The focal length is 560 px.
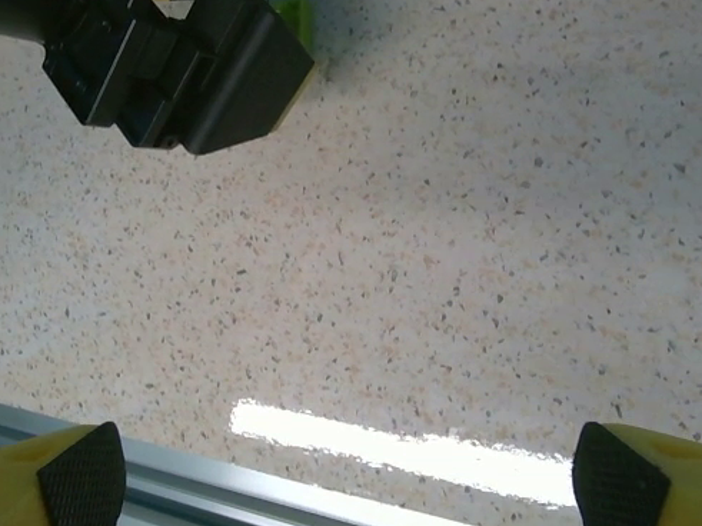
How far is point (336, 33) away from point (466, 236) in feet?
0.37

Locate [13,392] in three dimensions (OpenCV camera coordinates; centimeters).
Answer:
(-21.0, 8.1, 34.4)

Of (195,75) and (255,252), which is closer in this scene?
(195,75)

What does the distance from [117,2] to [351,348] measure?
16.6cm

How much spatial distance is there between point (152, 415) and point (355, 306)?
13.4cm

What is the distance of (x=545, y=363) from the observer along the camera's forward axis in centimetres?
22.6

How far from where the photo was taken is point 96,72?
174 millimetres

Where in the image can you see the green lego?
[295, 17]

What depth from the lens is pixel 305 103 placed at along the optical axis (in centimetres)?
26.6

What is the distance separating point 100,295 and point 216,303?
0.08m

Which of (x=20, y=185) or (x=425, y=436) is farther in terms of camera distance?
(x=20, y=185)

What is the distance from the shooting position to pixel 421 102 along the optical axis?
0.24 m

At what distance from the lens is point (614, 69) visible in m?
0.21

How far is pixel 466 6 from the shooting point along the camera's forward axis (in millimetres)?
236

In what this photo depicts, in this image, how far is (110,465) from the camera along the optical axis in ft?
0.29

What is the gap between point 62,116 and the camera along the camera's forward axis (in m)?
0.33

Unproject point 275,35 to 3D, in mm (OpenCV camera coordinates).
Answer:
(-26, -77, 185)

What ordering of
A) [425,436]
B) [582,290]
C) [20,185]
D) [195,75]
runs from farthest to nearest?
[20,185], [425,436], [582,290], [195,75]
